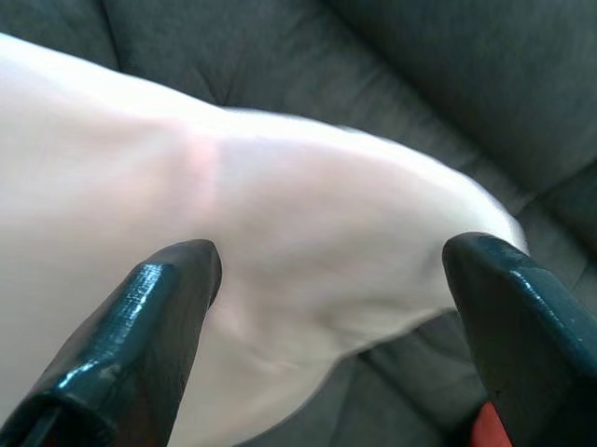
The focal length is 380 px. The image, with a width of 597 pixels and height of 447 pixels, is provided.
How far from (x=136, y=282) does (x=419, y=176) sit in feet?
0.238

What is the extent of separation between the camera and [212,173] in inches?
4.17

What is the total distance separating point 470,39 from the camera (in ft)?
1.297

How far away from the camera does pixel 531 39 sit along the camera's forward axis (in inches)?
15.12

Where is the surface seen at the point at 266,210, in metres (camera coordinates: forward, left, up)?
(0.103, 0.008, 0.001)

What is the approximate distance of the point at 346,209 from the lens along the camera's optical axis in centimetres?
10.2

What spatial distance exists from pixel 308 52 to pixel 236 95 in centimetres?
10.2

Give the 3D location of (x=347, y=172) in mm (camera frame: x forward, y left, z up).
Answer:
(102, -14, 12)

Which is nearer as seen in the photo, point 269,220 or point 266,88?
point 269,220

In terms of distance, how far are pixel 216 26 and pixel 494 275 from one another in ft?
1.522

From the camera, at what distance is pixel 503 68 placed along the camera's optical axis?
1.309ft

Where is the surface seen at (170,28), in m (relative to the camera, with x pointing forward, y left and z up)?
(0.456, 0.154, 0.226)

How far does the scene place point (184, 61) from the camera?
46.6 cm

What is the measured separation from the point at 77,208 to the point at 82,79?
0.037 m

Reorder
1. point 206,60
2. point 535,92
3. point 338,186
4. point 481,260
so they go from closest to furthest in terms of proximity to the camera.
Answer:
point 481,260
point 338,186
point 535,92
point 206,60

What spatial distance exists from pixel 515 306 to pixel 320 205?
0.051m

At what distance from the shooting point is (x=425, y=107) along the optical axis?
0.458 m

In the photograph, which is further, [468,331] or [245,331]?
[245,331]

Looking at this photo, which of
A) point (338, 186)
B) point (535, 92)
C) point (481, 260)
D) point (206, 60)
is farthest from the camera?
point (206, 60)

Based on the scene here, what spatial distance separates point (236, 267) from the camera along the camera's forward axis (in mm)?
108

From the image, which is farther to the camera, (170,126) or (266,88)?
(266,88)

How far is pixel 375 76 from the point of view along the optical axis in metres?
0.452
